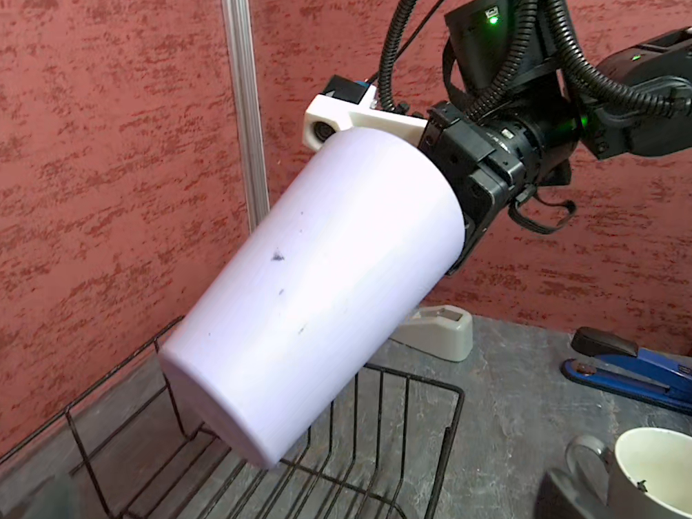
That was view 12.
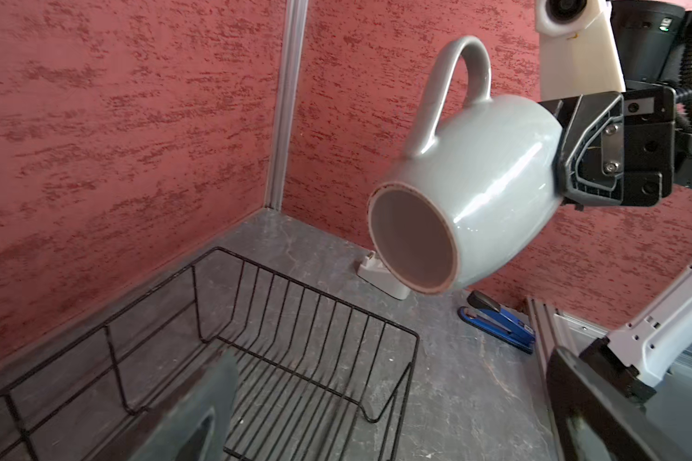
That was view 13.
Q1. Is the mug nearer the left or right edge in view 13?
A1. right

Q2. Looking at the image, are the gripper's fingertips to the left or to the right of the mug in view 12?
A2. left

